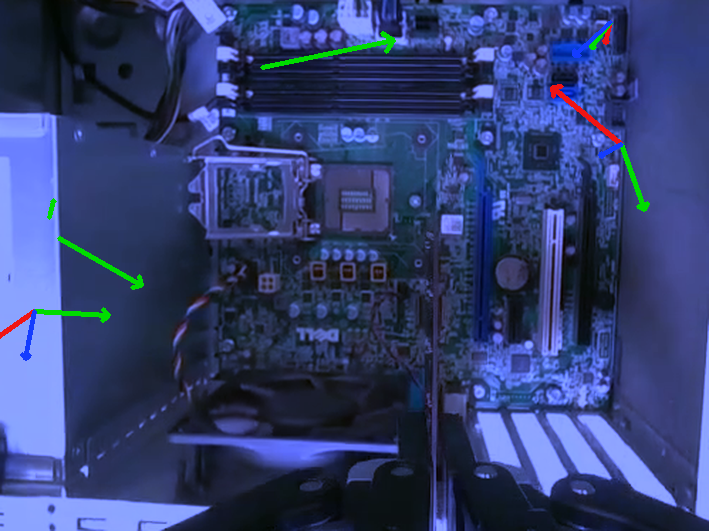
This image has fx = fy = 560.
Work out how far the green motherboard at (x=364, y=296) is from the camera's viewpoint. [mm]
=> About 349 millimeters.
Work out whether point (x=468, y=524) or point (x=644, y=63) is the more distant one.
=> Point (x=644, y=63).
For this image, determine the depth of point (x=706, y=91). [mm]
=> About 234 millimeters.
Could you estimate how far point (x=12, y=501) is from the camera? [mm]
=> About 209 millimeters.
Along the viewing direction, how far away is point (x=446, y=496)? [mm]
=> About 124 millimeters.
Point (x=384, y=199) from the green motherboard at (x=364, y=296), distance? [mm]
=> About 61 millimeters.
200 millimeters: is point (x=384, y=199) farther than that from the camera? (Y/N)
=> Y.
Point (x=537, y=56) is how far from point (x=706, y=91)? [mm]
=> About 108 millimeters.
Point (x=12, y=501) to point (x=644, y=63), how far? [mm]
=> About 356 millimeters.
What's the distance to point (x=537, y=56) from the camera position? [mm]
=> About 319 millimeters.
